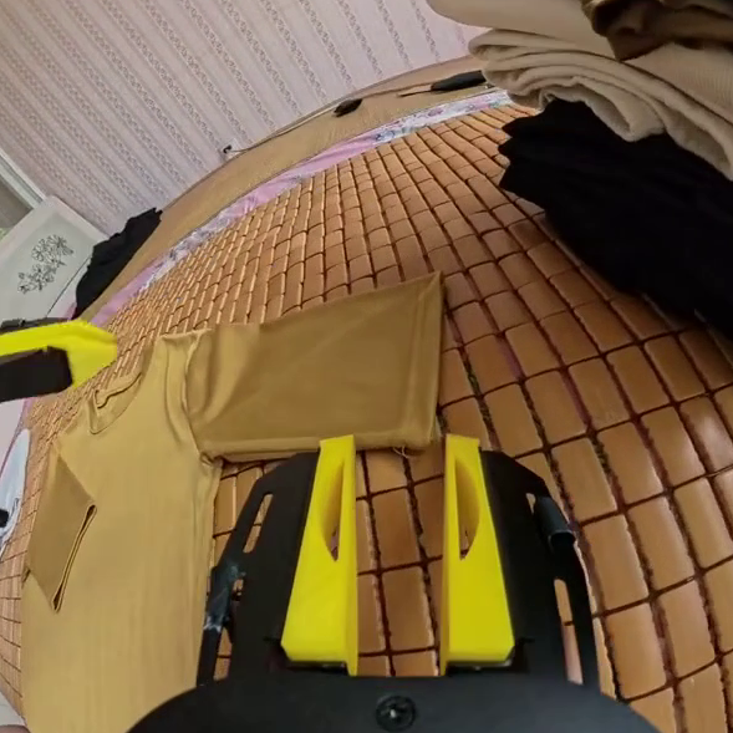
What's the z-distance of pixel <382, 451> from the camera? Approx. 0.181 m.
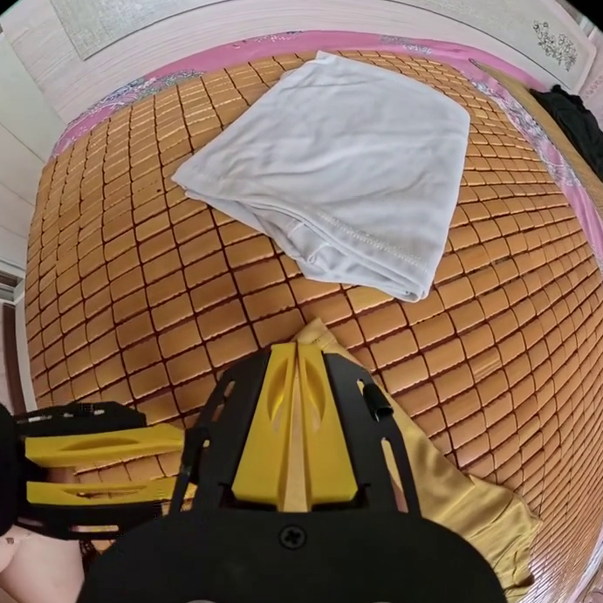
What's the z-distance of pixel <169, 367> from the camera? Approx. 0.190 m.
